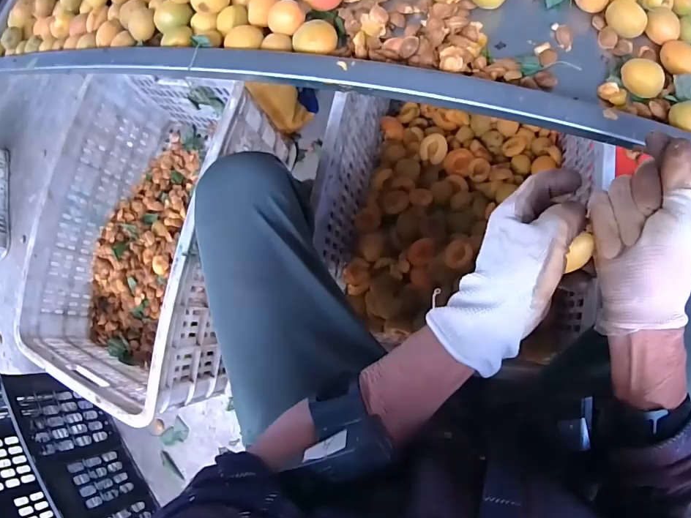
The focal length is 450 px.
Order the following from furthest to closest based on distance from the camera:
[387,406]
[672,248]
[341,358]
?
1. [341,358]
2. [387,406]
3. [672,248]

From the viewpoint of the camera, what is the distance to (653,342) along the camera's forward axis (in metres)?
0.230

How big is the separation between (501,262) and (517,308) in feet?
0.099

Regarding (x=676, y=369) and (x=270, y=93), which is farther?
(x=270, y=93)

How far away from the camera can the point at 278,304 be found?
392mm

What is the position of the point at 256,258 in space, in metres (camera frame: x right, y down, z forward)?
(-0.077, 0.000, 0.387)

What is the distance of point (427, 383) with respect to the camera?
0.888ft

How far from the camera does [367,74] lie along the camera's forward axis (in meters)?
0.362

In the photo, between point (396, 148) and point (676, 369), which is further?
point (396, 148)

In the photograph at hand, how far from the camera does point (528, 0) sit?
0.404 meters

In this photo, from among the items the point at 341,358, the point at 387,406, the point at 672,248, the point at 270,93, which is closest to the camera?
the point at 672,248

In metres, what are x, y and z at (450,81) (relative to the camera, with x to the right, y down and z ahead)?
(0.082, -0.146, 0.343)

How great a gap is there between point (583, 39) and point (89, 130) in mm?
810

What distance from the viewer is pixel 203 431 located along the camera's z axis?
0.840 meters

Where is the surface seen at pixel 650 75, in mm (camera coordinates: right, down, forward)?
(280, -175, 326)

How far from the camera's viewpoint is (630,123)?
1.010 feet

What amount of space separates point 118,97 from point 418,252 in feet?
2.130

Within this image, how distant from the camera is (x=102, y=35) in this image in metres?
0.469

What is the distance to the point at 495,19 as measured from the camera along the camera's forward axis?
0.408 metres

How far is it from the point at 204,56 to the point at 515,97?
0.298 meters

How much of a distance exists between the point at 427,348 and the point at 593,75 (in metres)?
0.321

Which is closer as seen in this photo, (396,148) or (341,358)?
(341,358)

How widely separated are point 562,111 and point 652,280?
0.555ft
